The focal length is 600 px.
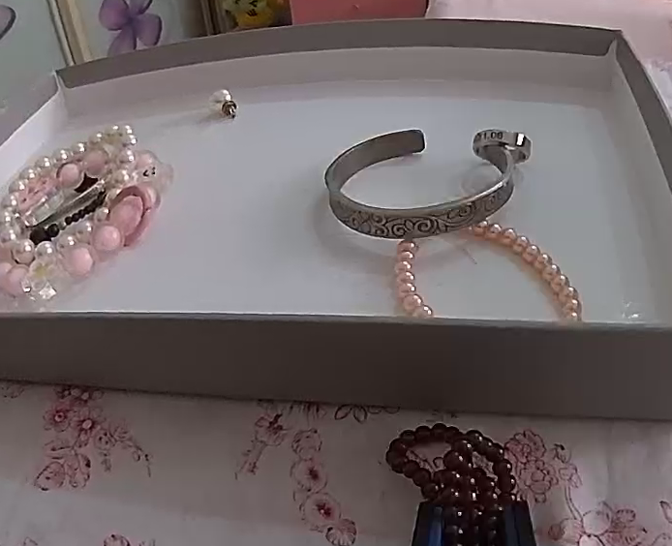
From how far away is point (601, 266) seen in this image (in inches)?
6.85

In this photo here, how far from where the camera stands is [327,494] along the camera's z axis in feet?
0.440

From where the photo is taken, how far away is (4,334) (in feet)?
0.521

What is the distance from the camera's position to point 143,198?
225mm

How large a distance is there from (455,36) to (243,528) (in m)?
0.246

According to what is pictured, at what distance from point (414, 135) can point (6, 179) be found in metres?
0.234

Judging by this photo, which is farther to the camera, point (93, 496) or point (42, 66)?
point (42, 66)

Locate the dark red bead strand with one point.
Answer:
(464,491)

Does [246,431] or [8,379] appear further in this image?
[8,379]

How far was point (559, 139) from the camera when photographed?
235 millimetres

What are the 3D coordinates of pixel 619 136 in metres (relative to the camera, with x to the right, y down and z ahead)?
(0.116, -0.062, 0.230)

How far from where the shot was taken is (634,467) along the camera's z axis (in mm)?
123

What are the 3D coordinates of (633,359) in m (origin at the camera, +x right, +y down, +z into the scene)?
(0.064, 0.018, 0.116)

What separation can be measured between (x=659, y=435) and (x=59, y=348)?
0.163 m

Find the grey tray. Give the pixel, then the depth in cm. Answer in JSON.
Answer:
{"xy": [280, 349], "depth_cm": 13.7}

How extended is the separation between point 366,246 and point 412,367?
73 millimetres

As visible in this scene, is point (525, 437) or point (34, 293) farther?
point (34, 293)

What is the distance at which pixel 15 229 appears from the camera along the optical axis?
0.230 meters

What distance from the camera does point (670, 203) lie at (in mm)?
170
